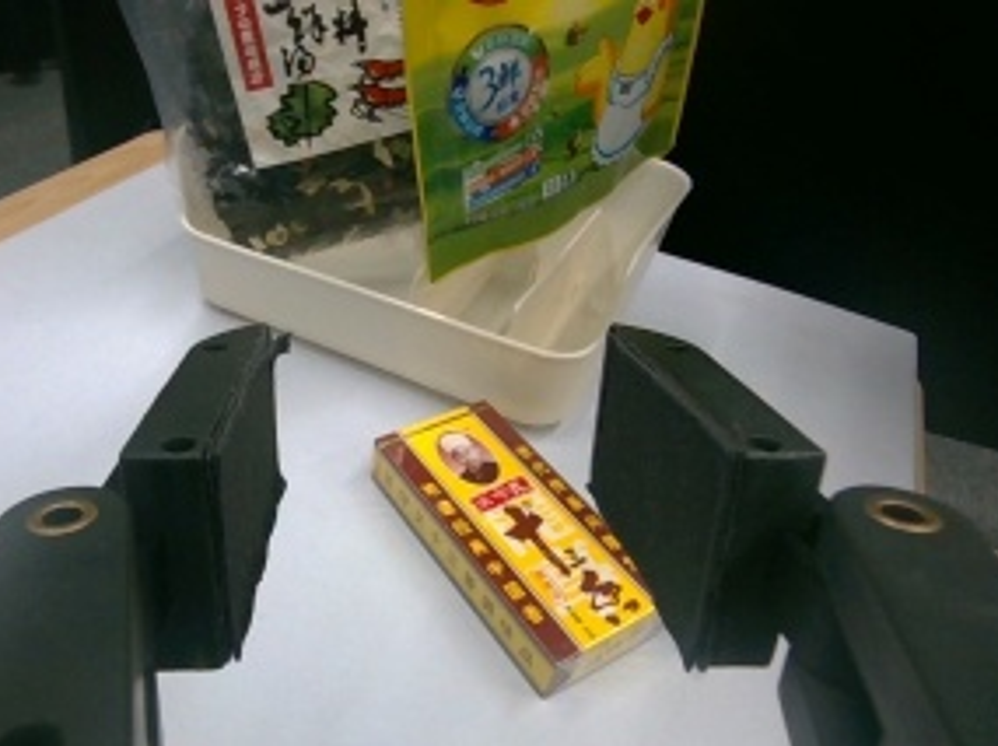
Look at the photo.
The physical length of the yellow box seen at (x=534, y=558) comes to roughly twelve centimetres.
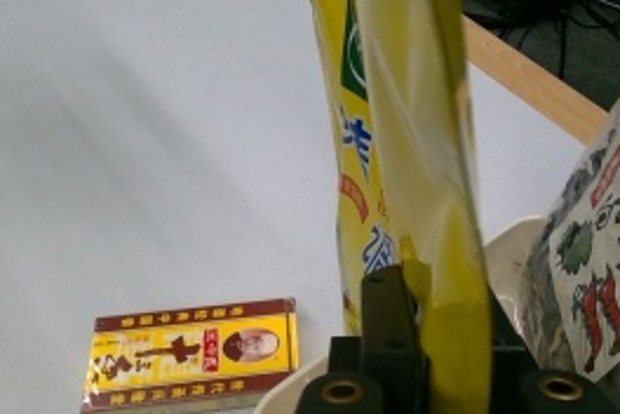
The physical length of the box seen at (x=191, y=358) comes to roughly twelve centimetres.
